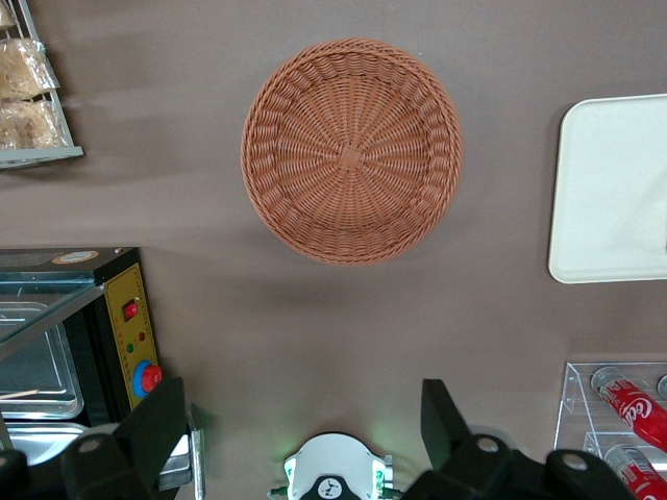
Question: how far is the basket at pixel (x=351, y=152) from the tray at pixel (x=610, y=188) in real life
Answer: Close to 37.4 cm.

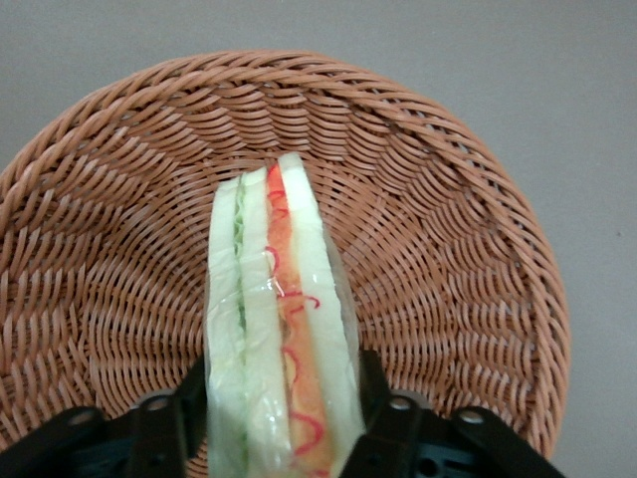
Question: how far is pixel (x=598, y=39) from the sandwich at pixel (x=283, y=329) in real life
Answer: Close to 25.0 cm.

